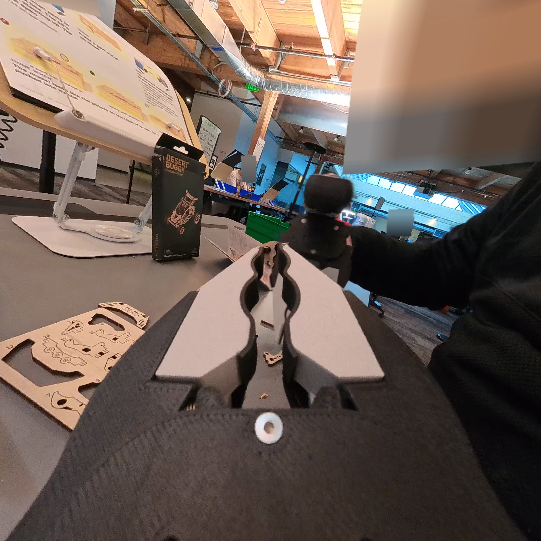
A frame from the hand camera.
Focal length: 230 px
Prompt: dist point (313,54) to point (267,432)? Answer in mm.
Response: 4458 mm

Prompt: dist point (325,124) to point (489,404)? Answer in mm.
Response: 5128 mm

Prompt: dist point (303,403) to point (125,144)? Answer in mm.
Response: 413 mm

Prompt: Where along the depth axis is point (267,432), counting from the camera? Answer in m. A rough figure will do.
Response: 0.05 m

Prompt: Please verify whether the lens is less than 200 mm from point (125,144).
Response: no

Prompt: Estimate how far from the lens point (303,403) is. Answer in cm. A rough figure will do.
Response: 21 cm

